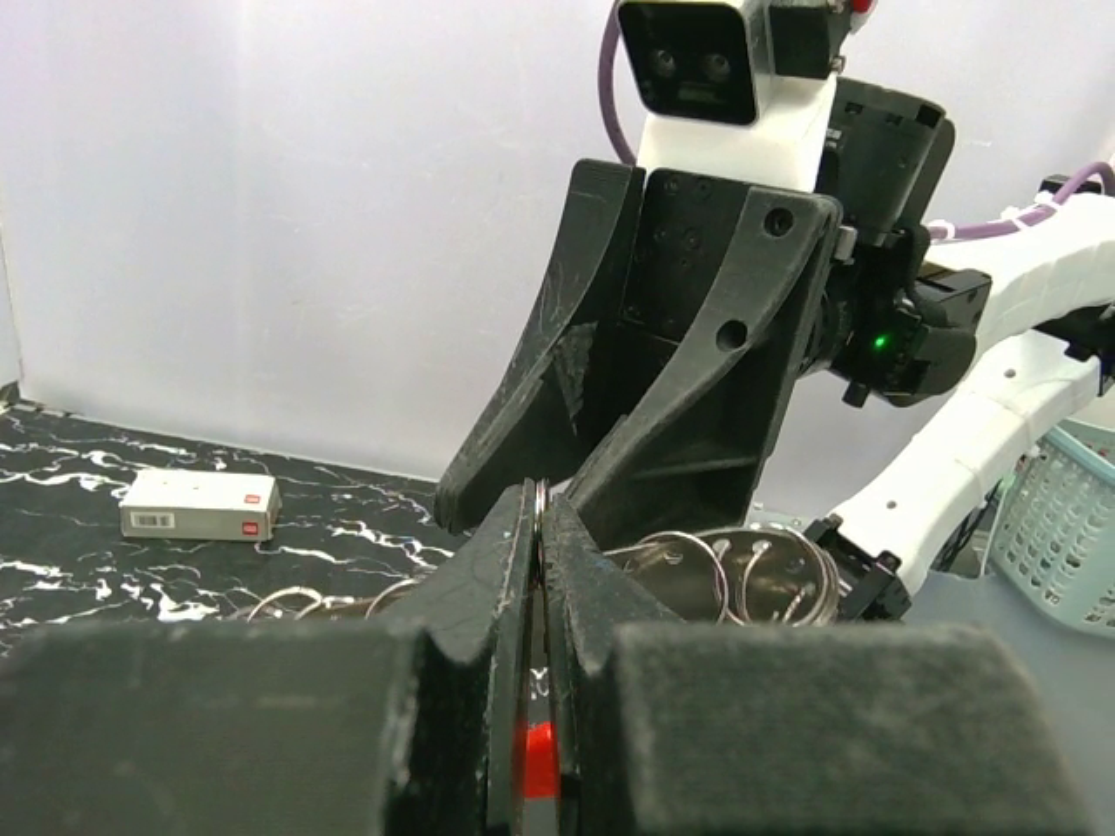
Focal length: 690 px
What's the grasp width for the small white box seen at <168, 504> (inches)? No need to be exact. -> 2 inches.
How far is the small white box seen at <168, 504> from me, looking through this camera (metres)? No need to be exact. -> 0.55 metres.
